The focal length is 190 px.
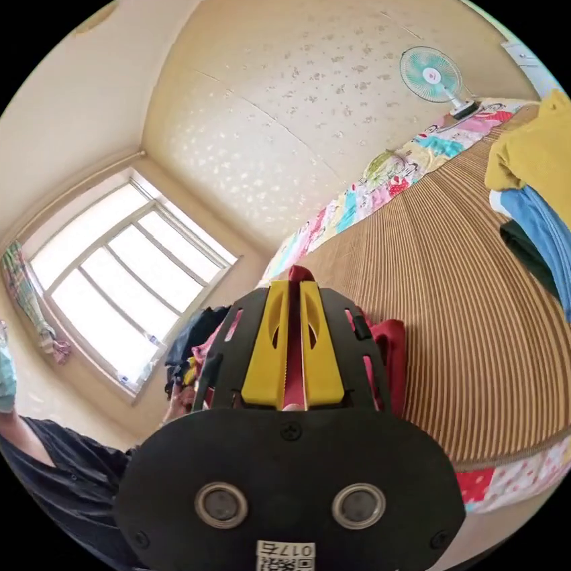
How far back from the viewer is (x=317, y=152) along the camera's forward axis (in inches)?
52.89

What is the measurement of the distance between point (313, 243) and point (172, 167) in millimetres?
2210

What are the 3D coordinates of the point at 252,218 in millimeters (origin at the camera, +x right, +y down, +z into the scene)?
(-388, -781, 2110)

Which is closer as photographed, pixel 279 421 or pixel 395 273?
pixel 279 421

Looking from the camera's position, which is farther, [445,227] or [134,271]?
[134,271]

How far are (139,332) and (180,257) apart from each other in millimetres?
984

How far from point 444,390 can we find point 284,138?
72.73 inches

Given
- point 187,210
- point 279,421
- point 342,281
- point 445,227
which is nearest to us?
point 279,421

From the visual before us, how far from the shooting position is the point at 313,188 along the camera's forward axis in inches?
62.77

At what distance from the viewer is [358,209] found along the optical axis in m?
0.975

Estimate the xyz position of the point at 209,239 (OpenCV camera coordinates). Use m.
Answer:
(-0.941, -0.562, 2.197)

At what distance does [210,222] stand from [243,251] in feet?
1.851

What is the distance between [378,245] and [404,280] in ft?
0.733

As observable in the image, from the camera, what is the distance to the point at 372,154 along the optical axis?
1.184 meters

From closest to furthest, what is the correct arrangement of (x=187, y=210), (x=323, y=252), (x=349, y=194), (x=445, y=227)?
1. (x=445, y=227)
2. (x=323, y=252)
3. (x=349, y=194)
4. (x=187, y=210)

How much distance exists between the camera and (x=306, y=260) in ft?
3.498

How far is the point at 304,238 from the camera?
148.8 cm

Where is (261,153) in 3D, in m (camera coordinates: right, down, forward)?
(-0.235, -1.232, 1.510)

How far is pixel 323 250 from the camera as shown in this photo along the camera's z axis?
946 mm

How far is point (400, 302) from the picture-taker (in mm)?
351

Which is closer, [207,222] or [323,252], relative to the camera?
[323,252]

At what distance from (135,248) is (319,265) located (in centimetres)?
213.7

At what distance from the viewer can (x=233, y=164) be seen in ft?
5.529
